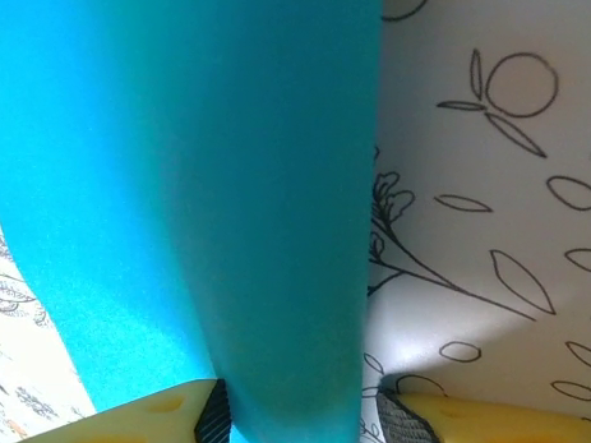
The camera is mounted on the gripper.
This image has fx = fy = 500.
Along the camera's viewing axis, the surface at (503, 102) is 2.0 in out.
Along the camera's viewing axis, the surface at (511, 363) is 2.8 in out.
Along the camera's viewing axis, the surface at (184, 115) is 2.6 in out.
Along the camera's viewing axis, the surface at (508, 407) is 2.9 in out.
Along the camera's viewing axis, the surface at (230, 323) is 3.4 in out.
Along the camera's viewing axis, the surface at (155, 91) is 2.7 in out.
